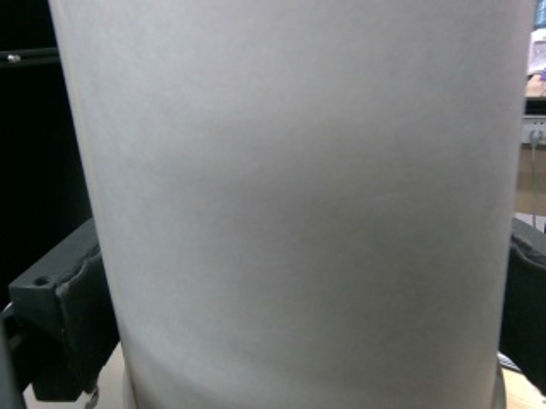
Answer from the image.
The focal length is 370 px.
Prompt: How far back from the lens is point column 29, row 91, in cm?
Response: 94.6 cm

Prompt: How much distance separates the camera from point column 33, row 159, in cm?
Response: 98.9 cm

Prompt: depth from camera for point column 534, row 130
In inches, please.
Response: 48.0 in

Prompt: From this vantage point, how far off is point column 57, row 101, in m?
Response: 1.006 m

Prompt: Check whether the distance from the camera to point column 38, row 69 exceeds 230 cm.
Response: No

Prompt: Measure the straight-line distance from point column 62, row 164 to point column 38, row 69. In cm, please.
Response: 26.0 cm

